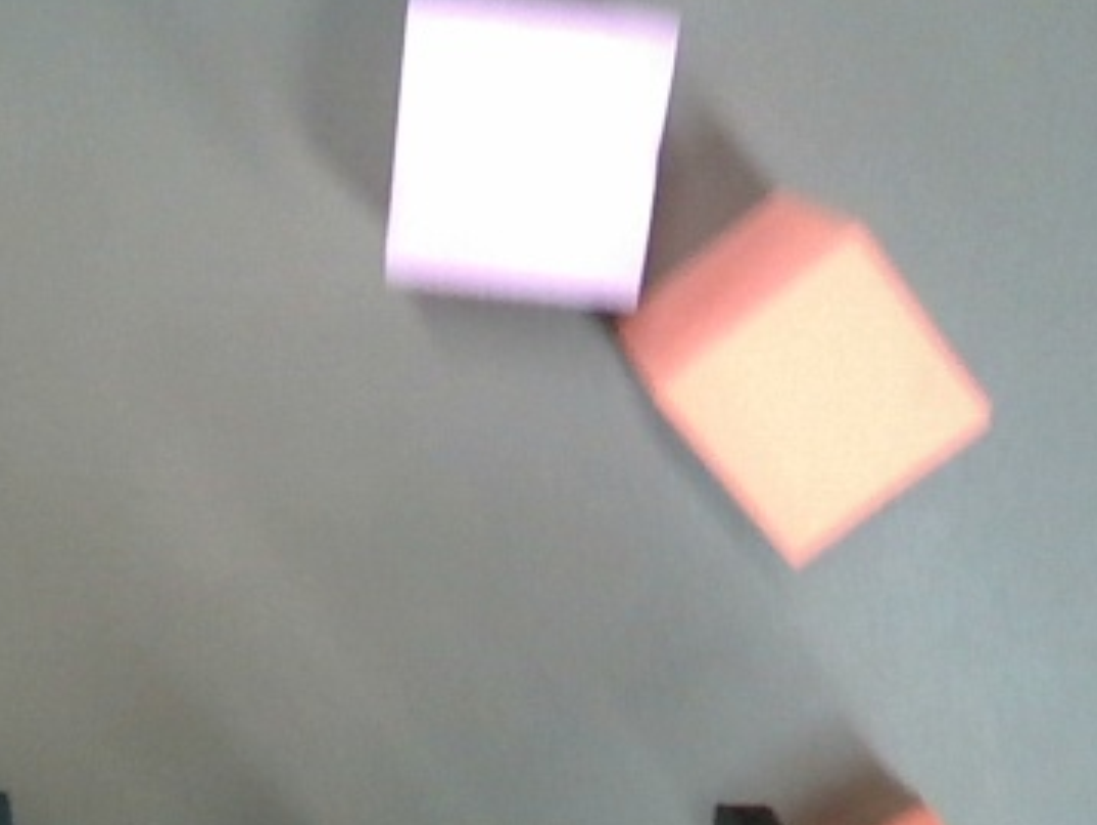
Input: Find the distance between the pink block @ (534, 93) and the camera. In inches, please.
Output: about 10.3 inches
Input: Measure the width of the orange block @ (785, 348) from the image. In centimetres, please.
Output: about 6.1 centimetres
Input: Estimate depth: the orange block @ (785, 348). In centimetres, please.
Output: about 27.9 centimetres
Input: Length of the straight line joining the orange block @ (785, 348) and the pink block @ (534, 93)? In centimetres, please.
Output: about 8.4 centimetres
